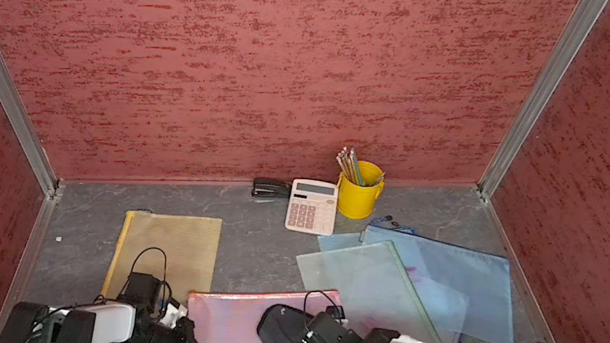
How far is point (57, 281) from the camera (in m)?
1.046
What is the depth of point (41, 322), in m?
0.545
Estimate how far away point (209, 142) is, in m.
1.157
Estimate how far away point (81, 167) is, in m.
1.225
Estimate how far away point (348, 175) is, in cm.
109.3
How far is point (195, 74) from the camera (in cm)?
100.0
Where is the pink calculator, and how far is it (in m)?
(312, 209), 1.153 m
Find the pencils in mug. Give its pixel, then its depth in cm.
(347, 158), 105.5 cm
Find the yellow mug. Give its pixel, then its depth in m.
(357, 202), 1.113 m
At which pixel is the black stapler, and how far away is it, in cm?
(262, 189), 119.8 cm
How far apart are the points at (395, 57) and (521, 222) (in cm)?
52.2
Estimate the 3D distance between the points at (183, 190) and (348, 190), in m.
0.434
